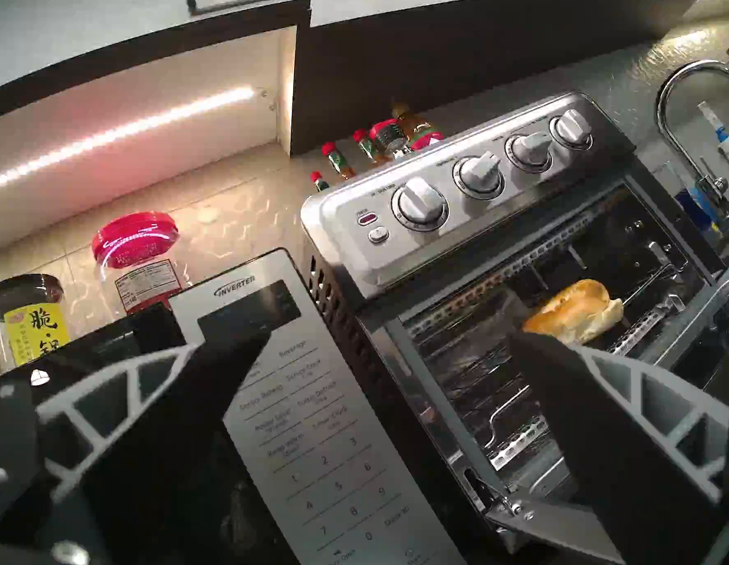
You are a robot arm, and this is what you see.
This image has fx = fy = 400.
<question>Say which is nearer to the lens: pixel (647, 99) or pixel (306, 225).</question>
<answer>pixel (306, 225)</answer>
<question>Pixel (228, 97) nearer to the lens than pixel (441, 90)?</question>
<answer>yep</answer>
<question>What's the depth to pixel (447, 294) (millimetres)? Number only.</question>
<answer>342</answer>
<question>Let me check the distance from pixel (228, 97) to pixel (306, 225). I need it in millimetres. Number only.</question>
<answer>380</answer>
<question>I want the depth gap: how far behind pixel (14, 42) is pixel (712, 65) (millimetres)? Number only.</question>
<answer>428</answer>
<question>What is the true 3D distance from pixel (441, 90) to pixel (14, 42) (millimetres)? Number only.</question>
<answer>752</answer>
